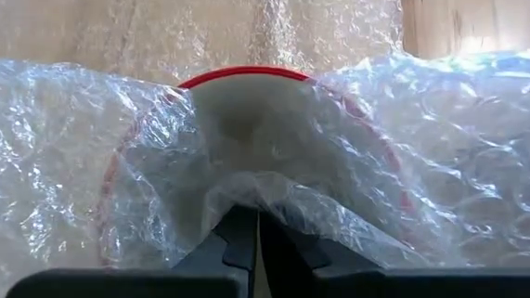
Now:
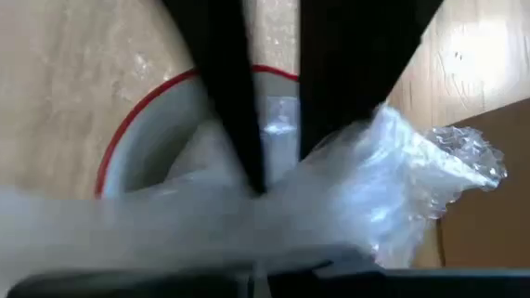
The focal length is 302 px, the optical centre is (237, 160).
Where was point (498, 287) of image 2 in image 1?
on the gripper
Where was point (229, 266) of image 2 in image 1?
on the gripper
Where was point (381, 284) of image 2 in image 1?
on the gripper
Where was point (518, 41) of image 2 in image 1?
out of view
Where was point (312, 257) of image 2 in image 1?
on the gripper
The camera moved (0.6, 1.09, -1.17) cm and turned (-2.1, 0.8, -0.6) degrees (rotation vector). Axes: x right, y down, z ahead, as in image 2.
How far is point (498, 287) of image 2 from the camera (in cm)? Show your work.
Same point in image 1: it moves with the camera, so can't triangulate
Depth ~ 3.4 cm
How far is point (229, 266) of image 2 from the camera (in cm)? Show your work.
Same point in image 1: it moves with the camera, so can't triangulate
Depth ~ 5.9 cm
